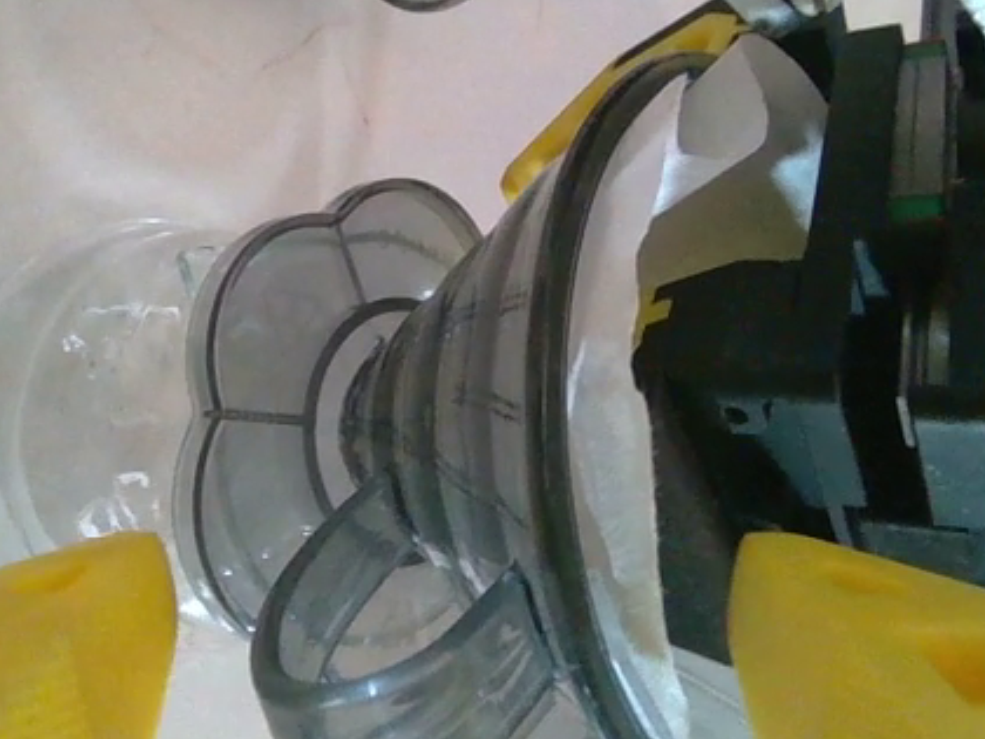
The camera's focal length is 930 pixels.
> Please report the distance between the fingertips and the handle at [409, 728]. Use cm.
1.4 centimeters.
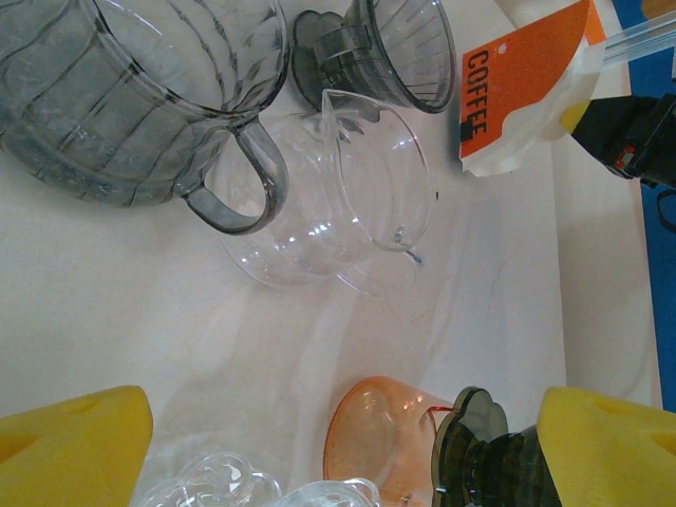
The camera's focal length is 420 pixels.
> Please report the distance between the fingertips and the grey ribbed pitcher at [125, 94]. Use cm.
11.5 centimeters.
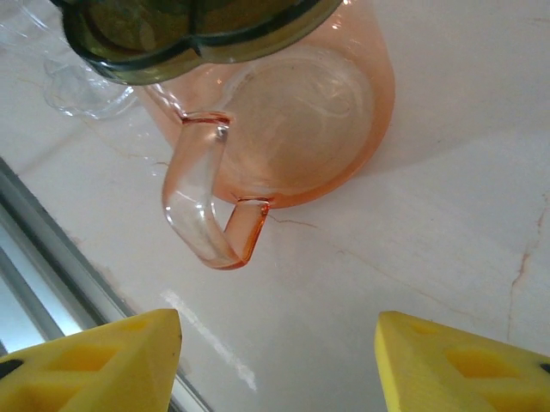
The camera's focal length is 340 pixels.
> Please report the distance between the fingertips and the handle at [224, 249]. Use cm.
2.6 centimeters.
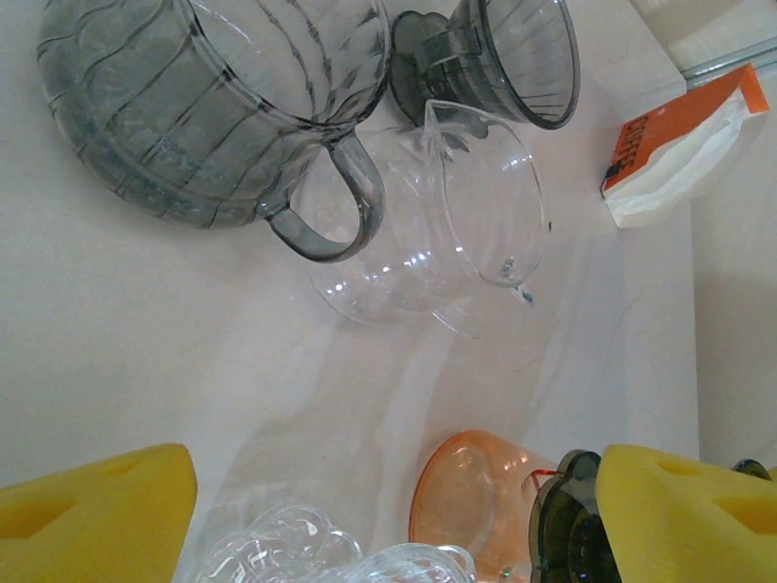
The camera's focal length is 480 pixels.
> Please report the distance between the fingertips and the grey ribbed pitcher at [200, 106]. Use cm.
11.6 centimeters.
